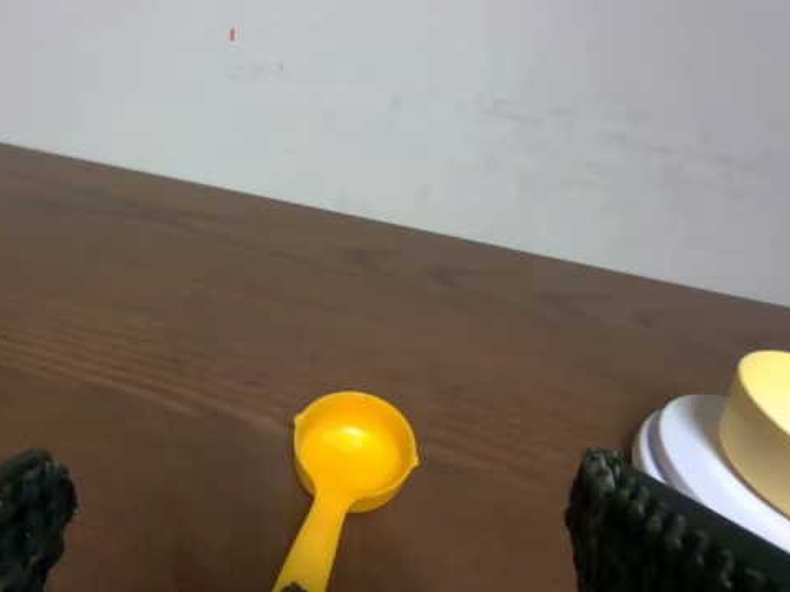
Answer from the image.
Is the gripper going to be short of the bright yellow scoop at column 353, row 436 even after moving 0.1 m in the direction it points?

Yes

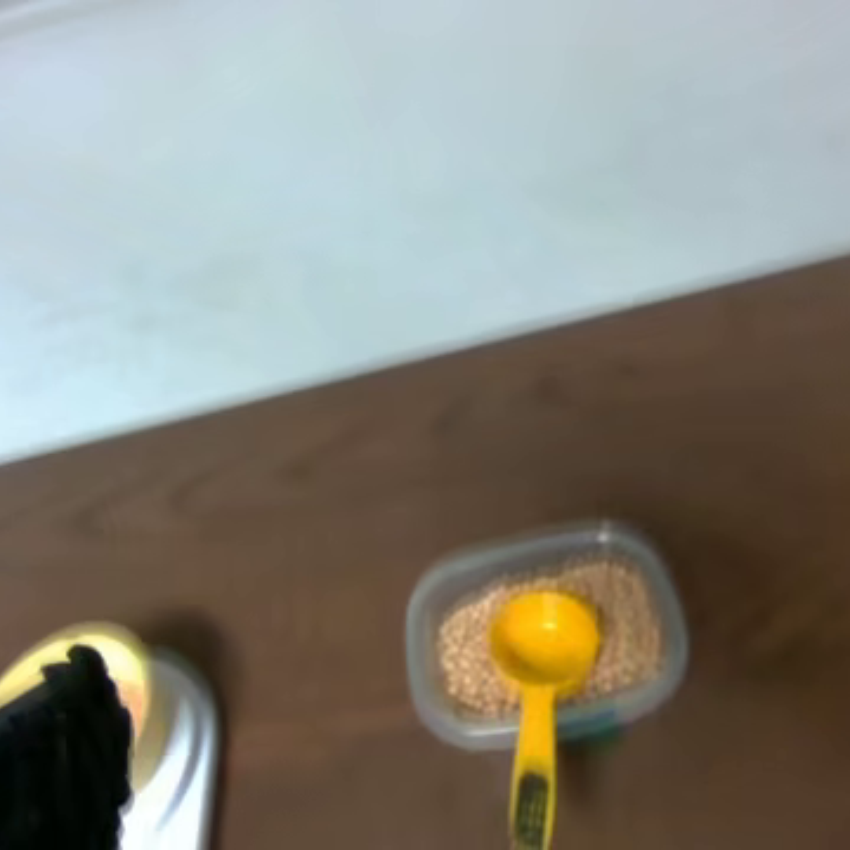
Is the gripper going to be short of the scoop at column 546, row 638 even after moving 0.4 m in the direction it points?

No

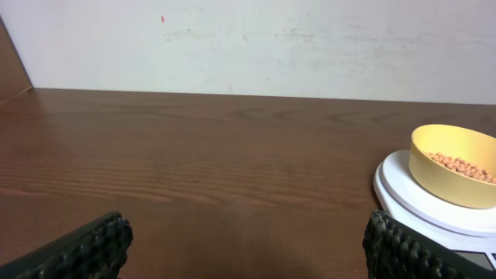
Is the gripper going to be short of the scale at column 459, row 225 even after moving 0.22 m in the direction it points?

No

